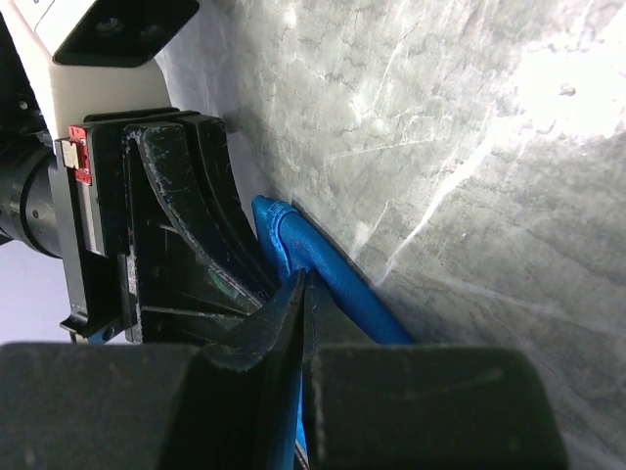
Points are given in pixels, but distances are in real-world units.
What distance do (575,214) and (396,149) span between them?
1.63 inches

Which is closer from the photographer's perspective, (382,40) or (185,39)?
(382,40)

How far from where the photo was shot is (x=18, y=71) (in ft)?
0.541

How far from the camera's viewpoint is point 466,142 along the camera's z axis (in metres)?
0.074

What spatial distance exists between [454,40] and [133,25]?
11.6cm

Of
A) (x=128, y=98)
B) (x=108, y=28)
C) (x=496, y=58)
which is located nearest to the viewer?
(x=496, y=58)

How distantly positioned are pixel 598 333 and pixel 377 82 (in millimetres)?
67

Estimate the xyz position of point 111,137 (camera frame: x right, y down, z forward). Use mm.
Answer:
(-74, -34, 135)

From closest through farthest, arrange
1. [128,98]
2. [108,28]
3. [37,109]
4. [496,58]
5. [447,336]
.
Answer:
[496,58] < [447,336] < [108,28] < [128,98] < [37,109]

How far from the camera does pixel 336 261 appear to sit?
13.1cm

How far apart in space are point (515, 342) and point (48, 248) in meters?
0.191

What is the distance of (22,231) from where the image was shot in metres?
0.172

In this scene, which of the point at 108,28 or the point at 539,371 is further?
the point at 108,28

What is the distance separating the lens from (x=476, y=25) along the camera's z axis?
0.063 m

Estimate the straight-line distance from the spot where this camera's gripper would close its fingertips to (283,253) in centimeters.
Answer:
1.5

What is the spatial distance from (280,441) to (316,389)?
0.149 ft

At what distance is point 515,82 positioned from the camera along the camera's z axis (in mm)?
61

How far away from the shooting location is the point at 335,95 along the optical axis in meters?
0.104

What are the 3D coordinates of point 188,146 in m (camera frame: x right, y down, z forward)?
(-0.055, -0.036, 0.160)

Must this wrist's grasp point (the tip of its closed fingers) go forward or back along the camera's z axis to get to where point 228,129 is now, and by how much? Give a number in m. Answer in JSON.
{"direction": "forward", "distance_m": 0.040}

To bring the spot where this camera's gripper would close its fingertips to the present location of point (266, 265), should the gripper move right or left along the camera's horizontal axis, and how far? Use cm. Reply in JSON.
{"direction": "left", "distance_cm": 1.9}

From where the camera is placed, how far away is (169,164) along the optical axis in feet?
0.474

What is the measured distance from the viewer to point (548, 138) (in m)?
0.060

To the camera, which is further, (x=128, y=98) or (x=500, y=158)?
(x=128, y=98)

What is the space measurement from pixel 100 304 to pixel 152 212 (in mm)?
49

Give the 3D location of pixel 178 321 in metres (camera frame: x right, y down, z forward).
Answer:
(-0.065, 0.041, 0.177)

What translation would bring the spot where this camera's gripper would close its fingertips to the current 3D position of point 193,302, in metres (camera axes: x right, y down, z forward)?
(-0.051, 0.012, 0.020)
